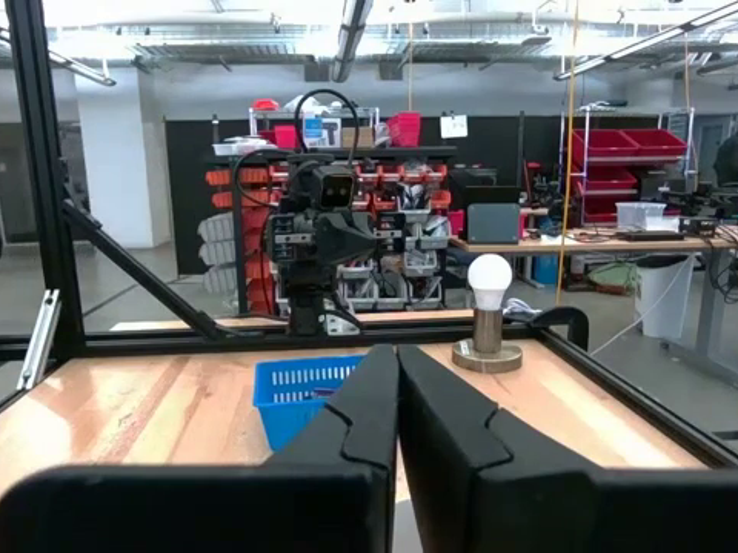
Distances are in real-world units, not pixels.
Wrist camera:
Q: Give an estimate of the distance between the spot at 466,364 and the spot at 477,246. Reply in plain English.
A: Taking depth into account, the spot at 466,364 and the spot at 477,246 are 1.64m apart.
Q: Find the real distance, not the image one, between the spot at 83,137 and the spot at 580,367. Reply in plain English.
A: The spot at 83,137 and the spot at 580,367 are 5.29m apart.
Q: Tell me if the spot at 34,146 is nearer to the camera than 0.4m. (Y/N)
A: N
